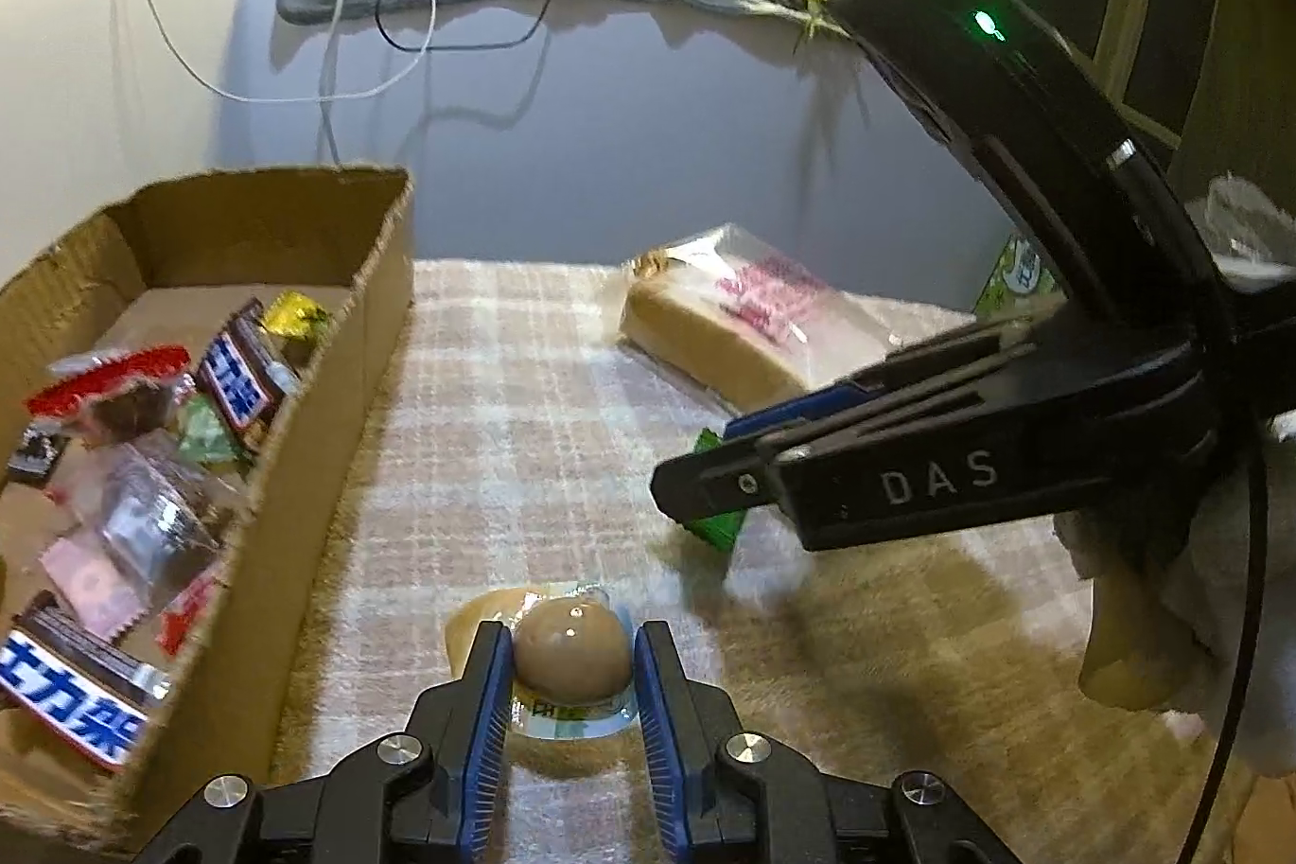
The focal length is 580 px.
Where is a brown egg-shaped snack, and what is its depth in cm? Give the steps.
Location: (571, 643)
Opposite edges: (572, 597), (572, 705)
Span in pixels = 705 - 597 = 108 px
Physical span ≈ 2.4 cm
Depth = focal length * physical span / span in pixels = 580 * 2.4 / 108 = 12.9 cm
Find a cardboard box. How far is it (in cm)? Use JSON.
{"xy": [156, 268], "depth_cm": 23.5}
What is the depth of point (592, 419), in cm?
21.9
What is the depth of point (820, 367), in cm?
21.0
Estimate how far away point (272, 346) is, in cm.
17.6
